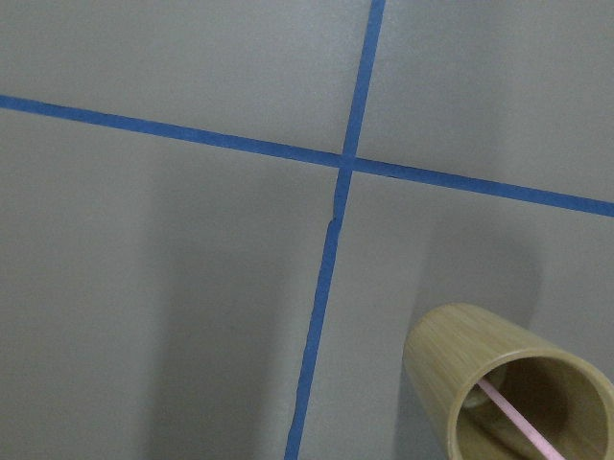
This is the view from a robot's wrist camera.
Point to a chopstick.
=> column 513, row 420
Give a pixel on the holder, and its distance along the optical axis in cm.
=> column 507, row 382, 29 cm
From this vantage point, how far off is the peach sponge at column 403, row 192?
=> Not in this picture.
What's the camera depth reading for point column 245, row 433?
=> 33 cm.
